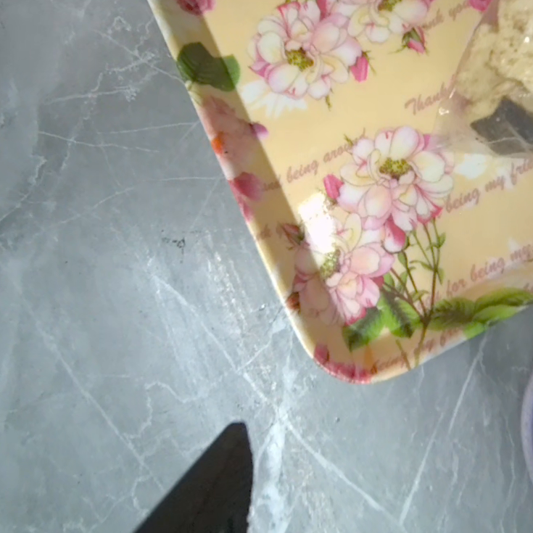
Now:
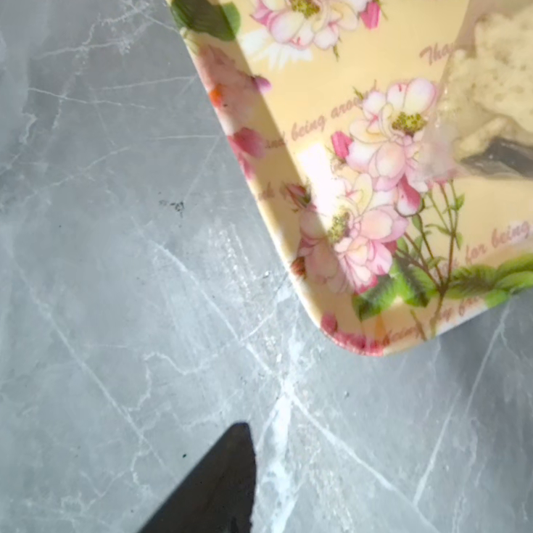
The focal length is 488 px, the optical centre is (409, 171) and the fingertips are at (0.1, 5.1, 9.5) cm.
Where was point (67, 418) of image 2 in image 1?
[70, 446]
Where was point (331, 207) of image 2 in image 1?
[324, 245]
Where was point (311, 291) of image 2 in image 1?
[304, 323]
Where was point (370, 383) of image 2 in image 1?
[359, 409]
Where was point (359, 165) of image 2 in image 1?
[349, 205]
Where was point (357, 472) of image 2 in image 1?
[347, 493]
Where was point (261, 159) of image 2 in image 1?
[259, 201]
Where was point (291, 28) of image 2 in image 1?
[286, 79]
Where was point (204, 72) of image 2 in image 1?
[207, 121]
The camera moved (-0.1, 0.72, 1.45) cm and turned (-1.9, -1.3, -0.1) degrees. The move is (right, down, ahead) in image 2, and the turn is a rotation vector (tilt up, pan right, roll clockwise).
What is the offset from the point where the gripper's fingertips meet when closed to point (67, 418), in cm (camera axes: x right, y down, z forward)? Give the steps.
Match in image 1: (70, 446)
Lens distortion: small
Corrected for the turn = (70, 446) rotated by (1.9, 1.3, 0.1) degrees = (91, 421)
Disparity in x = 91 - 67 = 24 px
Pixels from centre = 91 - 409 = -318 px
Depth = (focal length · move right - pixels from centre · move ahead) / disparity = (488 · (-0.1) - (-318) · 1.45) / 24 = (-48.8 - (-461.1)) / 24 = 412.3 / 24 = 17.2 cm
Right of the camera ≈ -12.1 cm
Down from the camera ≈ 8.1 cm
Offset = (right, down, depth) - fingertips = (-12.1, 8.1, 17.2) - (0.1, 5.1, 9.5) = (-12.2, 3.0, 7.7) cm
Would closing now pinch that exact spot? no
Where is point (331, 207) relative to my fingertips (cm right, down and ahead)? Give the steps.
Match in image 1: (324, 245)
Lens distortion: small, but non-square pixels can throw off triangulation
Estimated depth ≈ 15.7 cm
Right of the camera = (x - centre x) · depth / focal length = (331 - 409) · 15.7 / 488 = -2.5 cm
Down from the camera = (y - centre y) · depth / focal length = (207 - 171) · 15.7 / 488 = 1.2 cm
Offset = (right, down, depth) - fingertips = (-2.5, 1.2, 15.7) - (0.1, 5.1, 9.5) = (-2.6, -3.9, 6.2) cm
Would closing now pinch that exact spot? no
